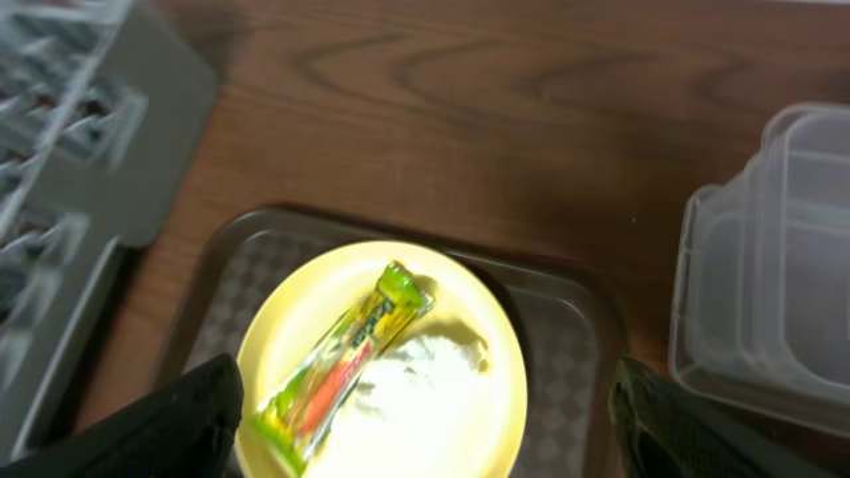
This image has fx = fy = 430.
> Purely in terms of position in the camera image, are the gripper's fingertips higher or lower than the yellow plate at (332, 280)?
lower
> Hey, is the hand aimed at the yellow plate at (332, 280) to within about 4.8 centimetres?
no
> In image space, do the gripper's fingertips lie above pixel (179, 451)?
yes
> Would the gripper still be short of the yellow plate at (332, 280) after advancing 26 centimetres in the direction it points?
no
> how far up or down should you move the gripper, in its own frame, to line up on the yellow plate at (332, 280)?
down: 7.8 centimetres
